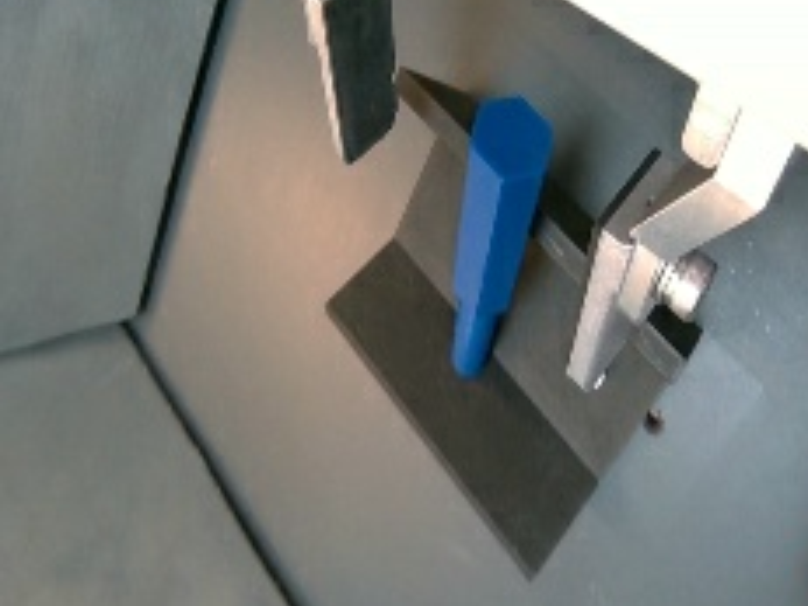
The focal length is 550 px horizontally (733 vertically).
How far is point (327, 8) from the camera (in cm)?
13.6
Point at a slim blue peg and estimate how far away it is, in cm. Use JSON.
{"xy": [512, 145], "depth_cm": 14.0}
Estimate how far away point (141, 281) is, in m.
0.35
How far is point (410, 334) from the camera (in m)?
0.23
